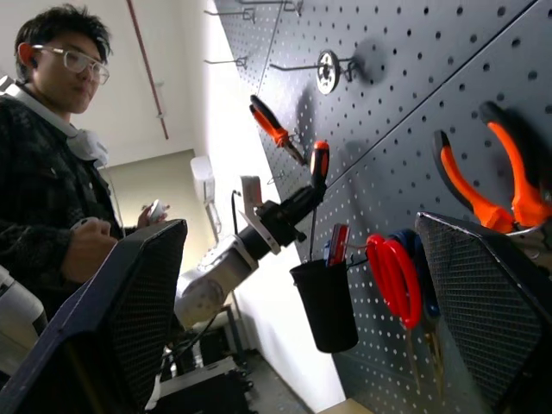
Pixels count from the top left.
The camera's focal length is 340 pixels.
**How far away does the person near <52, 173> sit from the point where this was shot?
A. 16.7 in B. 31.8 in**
B

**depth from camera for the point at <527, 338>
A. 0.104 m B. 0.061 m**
B

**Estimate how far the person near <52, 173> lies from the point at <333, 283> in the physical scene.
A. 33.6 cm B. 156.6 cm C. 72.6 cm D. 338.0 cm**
C

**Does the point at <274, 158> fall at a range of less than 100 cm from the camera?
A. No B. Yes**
B

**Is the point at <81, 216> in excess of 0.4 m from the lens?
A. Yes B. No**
A

